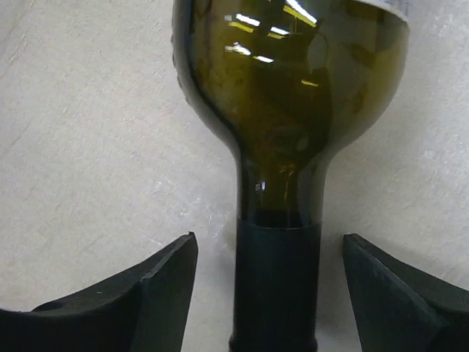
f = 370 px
Would the tool's pointing direction hit within 3cm of the bottle at (291, 25)? Answer: no
Guess how far the bottle at (291, 25) is from the lens. Round it. Answer: 9cm
